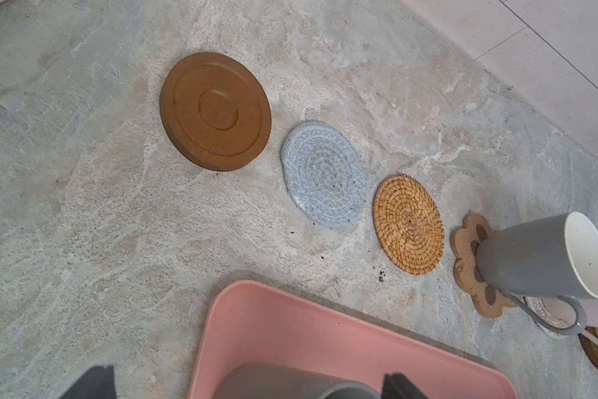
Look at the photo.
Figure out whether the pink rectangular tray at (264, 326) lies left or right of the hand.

Right

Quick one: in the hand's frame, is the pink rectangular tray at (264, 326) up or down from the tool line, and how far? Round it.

Down by 7in

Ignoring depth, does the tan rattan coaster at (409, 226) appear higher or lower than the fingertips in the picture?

Higher

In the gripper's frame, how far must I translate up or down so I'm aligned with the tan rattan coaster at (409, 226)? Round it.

Down by 6in

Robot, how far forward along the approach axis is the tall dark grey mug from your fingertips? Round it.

Approximately 10in

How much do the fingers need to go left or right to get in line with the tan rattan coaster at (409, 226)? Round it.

Right by 7in

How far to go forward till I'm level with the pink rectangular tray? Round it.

Approximately 6in

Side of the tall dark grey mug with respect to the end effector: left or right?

Right

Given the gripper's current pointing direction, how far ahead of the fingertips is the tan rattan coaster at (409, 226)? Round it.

Approximately 11in

